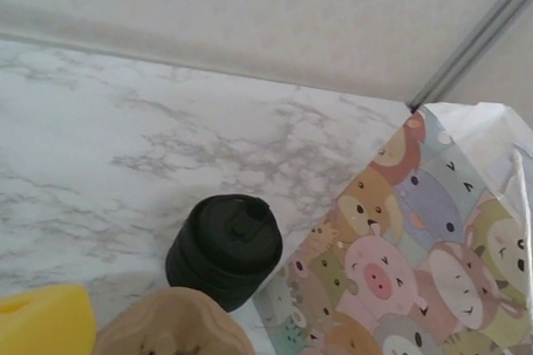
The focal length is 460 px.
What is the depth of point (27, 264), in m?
0.363
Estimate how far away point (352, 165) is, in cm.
66.9
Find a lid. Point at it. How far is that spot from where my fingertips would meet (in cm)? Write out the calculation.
Where the fingertips would meet: pixel (323, 313), depth ≈ 9.5 cm
Lid: pixel (233, 227), depth ≈ 39.2 cm
Forward = object depth - fingertip depth = 39.2 - 9.5 = 29.7 cm
Right of the fingertips ≈ -7.4 cm
Down from the fingertips ≈ 2.0 cm
Straight-line distance = √(forward² + right² + down²) = √(29.7² + (-7.4)² + 2.0²) = 30.7 cm
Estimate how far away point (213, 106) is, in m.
0.599
